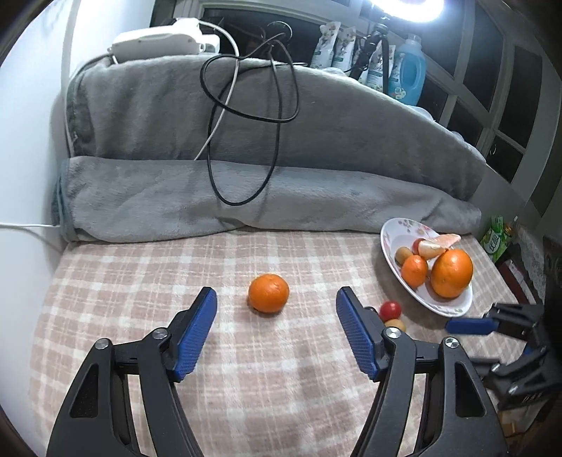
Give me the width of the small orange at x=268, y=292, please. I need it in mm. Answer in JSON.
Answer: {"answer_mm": 36}
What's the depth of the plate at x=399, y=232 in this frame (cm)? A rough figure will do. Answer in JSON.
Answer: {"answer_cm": 29}
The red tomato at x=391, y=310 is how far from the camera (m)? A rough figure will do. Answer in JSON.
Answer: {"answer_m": 0.19}
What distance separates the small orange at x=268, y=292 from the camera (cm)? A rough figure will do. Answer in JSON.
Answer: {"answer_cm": 18}
